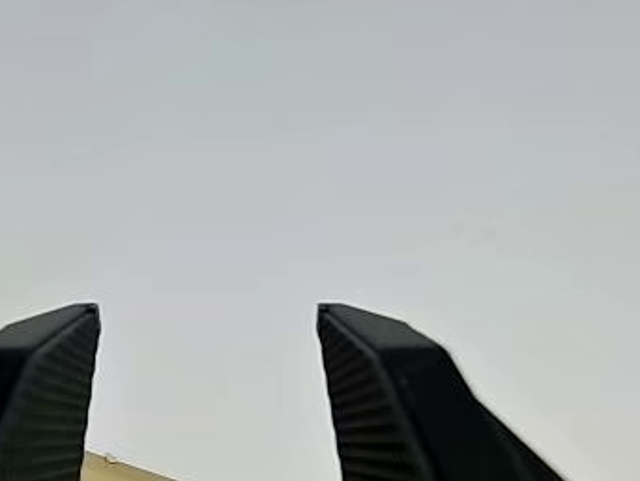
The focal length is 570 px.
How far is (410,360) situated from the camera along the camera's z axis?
0.242 feet

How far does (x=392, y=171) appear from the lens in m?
0.706

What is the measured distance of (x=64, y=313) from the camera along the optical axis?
84mm

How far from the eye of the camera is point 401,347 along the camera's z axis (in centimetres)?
7.6
